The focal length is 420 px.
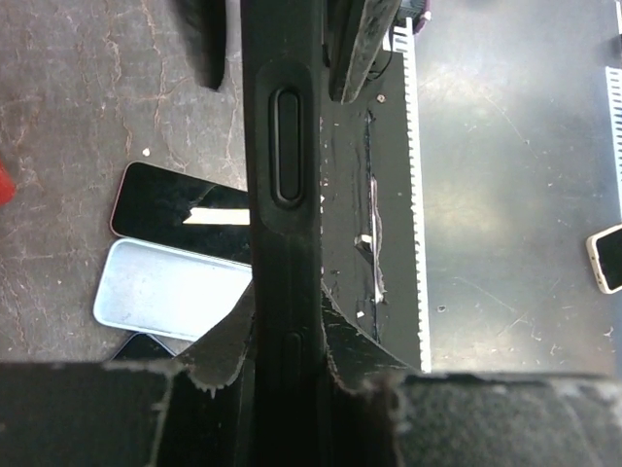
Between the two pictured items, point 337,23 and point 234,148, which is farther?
point 234,148

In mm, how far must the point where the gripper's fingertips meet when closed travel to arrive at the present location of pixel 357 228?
313

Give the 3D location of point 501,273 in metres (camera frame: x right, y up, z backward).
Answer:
(0.231, -0.049, -0.520)

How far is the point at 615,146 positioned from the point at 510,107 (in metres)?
0.199

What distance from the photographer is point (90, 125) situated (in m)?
0.368

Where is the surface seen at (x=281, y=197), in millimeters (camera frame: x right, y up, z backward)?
(-5, 6, -67)

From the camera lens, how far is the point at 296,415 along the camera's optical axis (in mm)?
77

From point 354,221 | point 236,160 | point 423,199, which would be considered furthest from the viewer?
point 423,199

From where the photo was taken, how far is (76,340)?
345 millimetres

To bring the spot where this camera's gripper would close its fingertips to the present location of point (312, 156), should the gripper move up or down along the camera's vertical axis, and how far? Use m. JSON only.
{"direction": "up", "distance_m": 0.031}

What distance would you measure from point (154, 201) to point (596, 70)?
65.2cm

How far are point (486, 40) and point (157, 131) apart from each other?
439 mm

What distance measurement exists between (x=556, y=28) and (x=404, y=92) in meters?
0.294

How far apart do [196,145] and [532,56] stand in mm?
477

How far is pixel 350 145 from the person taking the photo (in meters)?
0.463

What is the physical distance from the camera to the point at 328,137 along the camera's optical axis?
45.5cm

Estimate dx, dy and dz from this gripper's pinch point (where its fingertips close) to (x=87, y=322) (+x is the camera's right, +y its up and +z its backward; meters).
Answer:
(-0.183, -0.057, -0.201)

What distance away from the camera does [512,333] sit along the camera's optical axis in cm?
51.7

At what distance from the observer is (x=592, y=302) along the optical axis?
0.573 meters

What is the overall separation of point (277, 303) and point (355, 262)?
382mm

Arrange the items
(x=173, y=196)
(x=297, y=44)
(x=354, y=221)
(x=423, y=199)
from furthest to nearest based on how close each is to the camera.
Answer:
(x=423, y=199) → (x=354, y=221) → (x=173, y=196) → (x=297, y=44)

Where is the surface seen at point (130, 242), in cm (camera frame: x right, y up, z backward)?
(-16.0, -0.8, -36.4)

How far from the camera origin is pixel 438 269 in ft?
1.598

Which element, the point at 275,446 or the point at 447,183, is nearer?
the point at 275,446

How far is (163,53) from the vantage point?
0.399 m

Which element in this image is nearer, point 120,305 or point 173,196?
point 120,305

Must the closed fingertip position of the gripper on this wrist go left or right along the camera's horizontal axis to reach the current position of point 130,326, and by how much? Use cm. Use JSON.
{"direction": "left", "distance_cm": 14.8}
